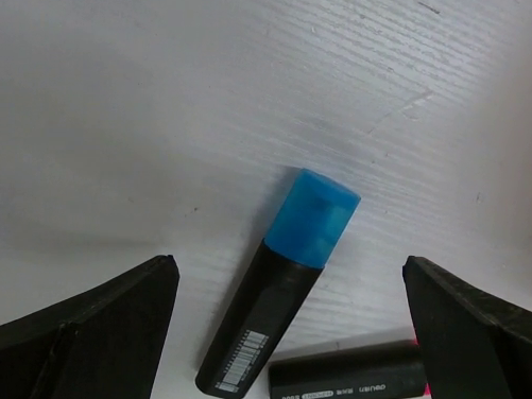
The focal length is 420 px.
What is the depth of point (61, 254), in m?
0.152
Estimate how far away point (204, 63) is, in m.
0.140
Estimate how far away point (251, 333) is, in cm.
16.5
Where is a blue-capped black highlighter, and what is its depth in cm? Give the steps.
Location: (295, 249)
Opposite edges: (245, 273), (301, 304)
Size in the image = √((301 - 245)² + (304 - 273)²) = 64 px
Physical size ≈ 2.5 cm
Depth = focal length · physical size / size in the image = 420 · 2.5 / 64 = 16.4 cm
